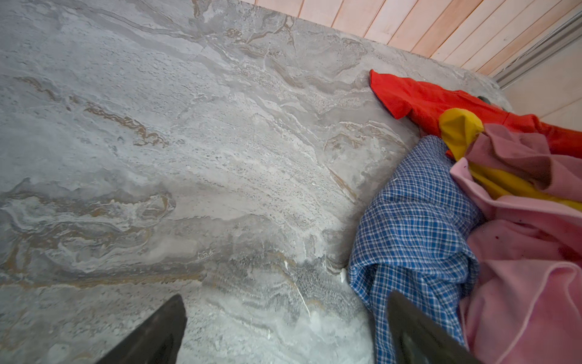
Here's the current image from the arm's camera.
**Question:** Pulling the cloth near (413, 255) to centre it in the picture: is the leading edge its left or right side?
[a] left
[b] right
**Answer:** a

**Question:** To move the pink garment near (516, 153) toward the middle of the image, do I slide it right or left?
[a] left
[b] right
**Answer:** a

